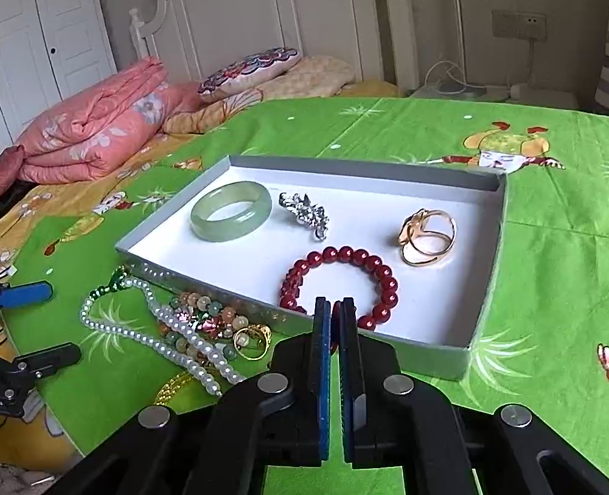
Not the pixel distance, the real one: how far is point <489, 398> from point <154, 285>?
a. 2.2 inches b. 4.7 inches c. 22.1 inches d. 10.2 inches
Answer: d
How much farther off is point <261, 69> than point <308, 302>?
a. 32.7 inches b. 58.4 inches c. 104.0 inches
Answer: a
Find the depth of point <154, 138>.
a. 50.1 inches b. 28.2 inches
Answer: a
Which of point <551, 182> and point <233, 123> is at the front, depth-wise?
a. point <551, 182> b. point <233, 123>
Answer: a
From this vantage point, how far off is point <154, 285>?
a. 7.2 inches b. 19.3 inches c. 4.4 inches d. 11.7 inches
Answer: d
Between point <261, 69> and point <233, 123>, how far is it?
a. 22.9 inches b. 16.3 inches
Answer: a
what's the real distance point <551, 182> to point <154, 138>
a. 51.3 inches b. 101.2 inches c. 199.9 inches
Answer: a
